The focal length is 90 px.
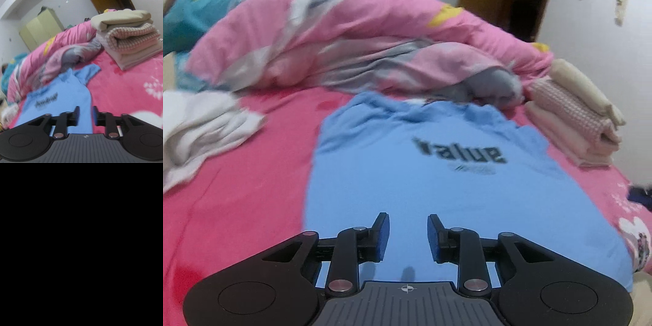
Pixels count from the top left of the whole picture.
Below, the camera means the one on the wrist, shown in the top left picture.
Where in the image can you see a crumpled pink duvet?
(62, 52)

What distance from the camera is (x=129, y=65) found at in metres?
0.318

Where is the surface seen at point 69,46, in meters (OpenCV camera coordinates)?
(-0.071, -0.206, 0.530)

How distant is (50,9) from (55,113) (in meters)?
2.507

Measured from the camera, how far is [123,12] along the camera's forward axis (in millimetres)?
260

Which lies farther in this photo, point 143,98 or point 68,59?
point 68,59

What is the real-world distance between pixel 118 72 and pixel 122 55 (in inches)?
2.64

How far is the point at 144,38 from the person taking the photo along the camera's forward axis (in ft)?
0.817

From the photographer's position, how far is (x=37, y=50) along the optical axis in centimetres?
62.9

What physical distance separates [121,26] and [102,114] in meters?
0.287

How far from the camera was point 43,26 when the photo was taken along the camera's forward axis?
6.003ft

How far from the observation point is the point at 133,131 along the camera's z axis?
0.179 feet

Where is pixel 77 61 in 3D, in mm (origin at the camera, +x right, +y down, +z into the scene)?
(-25, -128, 604)

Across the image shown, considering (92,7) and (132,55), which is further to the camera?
(92,7)

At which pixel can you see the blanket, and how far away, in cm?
(131, 87), 23.6 cm

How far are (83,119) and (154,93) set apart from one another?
7.65 inches

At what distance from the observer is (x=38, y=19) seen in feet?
5.657

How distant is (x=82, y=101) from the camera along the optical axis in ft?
0.970

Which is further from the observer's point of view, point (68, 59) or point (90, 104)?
point (68, 59)

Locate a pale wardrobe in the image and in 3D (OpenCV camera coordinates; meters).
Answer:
(40, 27), at (-0.987, -1.296, 1.836)
